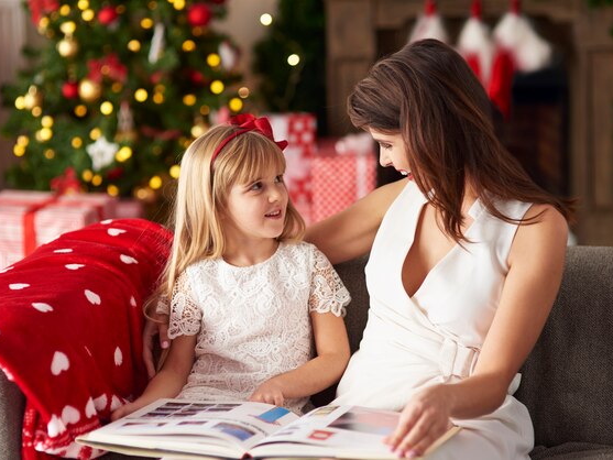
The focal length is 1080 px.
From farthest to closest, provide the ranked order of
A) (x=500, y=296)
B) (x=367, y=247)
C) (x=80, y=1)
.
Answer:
(x=80, y=1), (x=367, y=247), (x=500, y=296)

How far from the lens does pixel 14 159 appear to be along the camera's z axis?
17.5 ft

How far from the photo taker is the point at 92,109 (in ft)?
15.3

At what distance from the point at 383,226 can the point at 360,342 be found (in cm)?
24

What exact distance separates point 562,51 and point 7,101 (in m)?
2.65

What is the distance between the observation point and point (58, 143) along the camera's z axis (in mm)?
4633

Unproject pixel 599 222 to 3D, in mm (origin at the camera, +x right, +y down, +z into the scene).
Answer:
(1417, -35, 5222)

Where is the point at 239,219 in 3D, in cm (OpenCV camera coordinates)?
(-13, -2, 207)

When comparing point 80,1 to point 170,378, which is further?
point 80,1

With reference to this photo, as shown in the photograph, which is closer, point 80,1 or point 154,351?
point 154,351

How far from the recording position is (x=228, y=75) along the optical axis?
473 centimetres

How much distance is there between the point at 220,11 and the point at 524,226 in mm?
3118

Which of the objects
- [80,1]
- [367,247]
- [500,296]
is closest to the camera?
[500,296]

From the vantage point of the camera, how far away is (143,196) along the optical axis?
15.5ft

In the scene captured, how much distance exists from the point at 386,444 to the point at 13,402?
2.02 ft

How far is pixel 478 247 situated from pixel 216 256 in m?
0.53

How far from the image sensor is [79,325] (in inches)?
73.3

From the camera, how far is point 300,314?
6.86 feet

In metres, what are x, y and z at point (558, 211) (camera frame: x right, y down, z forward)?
(0.43, -0.03, 1.85)

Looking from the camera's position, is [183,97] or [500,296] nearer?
[500,296]

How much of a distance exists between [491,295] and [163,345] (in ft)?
2.11

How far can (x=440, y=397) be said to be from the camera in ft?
5.09

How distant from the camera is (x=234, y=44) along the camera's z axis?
4.72 metres
